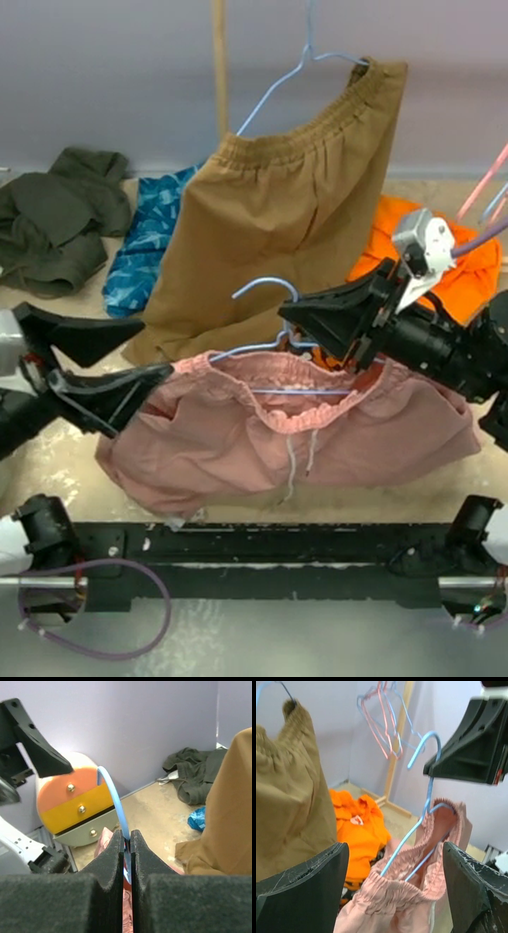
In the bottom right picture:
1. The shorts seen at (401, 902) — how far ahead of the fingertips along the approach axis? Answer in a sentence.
Depth-wise, along the approach, the shorts seen at (401, 902) lie in front of the fingers by 0.8 inches.
